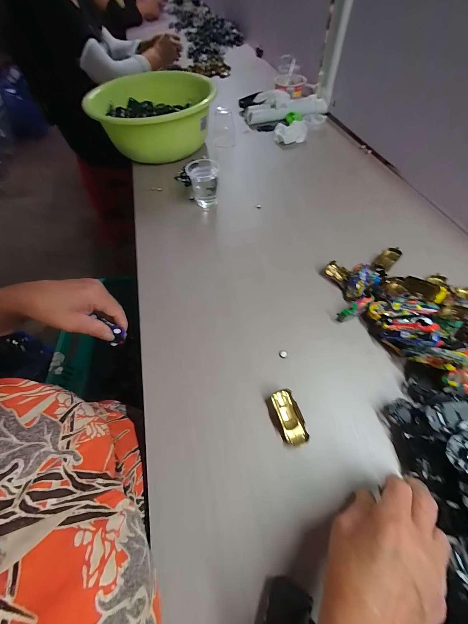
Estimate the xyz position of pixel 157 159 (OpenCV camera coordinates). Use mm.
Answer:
(-193, -384, 601)

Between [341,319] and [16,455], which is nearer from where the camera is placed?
[16,455]

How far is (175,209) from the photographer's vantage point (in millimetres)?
550

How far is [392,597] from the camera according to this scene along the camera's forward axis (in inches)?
6.50

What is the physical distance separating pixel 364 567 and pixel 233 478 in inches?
5.69

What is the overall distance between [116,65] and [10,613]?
1265 mm

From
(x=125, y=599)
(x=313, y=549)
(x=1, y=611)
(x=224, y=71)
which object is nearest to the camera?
(x=1, y=611)

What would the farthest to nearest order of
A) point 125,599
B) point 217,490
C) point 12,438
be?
point 217,490 > point 12,438 > point 125,599

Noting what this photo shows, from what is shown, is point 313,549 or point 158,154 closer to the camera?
point 313,549

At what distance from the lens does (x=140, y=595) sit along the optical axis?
0.576 ft

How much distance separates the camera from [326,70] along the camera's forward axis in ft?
2.195

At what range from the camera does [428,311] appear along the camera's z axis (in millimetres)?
347

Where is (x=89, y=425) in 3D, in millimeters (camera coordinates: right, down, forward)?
(-148, 117, 246)

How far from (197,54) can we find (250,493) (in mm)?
1387

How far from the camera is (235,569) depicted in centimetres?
23.8

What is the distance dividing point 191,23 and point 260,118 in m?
0.916

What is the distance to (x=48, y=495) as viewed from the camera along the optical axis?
0.179 metres

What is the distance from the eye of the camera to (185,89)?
649 mm

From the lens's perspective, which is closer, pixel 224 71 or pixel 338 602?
pixel 338 602

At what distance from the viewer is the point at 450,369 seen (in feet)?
0.978

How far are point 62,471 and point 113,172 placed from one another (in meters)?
1.381

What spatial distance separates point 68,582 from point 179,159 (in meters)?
0.726

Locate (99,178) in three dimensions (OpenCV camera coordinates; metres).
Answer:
(-0.720, -0.714, 1.286)
